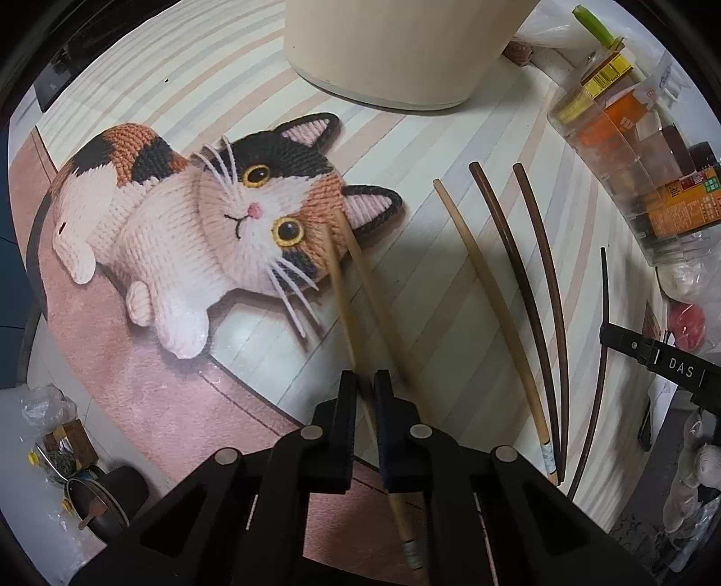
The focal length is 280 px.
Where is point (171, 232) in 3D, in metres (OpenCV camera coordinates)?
(-0.103, -0.039, 0.118)

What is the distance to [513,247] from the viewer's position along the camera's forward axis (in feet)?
0.503

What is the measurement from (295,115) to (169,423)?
19.1cm

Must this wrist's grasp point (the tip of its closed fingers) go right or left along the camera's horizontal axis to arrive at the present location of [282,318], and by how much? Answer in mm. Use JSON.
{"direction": "left", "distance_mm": 37}

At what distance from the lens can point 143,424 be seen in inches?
4.12

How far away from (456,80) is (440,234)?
10.6cm

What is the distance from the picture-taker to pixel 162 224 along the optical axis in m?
0.118

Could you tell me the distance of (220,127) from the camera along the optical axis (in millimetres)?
128

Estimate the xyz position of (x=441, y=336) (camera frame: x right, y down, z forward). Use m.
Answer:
(0.041, 0.016, 0.139)

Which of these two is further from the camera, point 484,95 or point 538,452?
point 484,95

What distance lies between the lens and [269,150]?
0.133m

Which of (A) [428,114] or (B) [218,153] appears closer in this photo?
(B) [218,153]

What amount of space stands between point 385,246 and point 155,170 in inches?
5.93

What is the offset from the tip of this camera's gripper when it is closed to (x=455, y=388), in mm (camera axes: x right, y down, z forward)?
(50, 9, 7)

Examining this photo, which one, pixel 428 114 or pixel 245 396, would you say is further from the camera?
pixel 428 114

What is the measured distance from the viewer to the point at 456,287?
14.3 cm

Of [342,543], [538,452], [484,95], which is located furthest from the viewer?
[484,95]

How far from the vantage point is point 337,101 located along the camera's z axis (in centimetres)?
14.4

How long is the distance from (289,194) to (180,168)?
7.4 cm

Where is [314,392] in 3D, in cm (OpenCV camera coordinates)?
(-2.3, 4.1, 12.5)

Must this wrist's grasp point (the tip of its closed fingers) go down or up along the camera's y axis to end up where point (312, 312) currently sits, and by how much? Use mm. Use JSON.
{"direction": "up", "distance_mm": 32}

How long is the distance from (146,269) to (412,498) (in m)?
0.193

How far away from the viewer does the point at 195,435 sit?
111 mm

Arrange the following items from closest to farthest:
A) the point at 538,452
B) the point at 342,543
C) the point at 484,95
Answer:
the point at 342,543, the point at 538,452, the point at 484,95

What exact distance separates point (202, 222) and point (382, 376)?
11.8 centimetres

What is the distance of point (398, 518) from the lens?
0.404 ft

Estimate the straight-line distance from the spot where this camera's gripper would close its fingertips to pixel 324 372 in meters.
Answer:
0.018
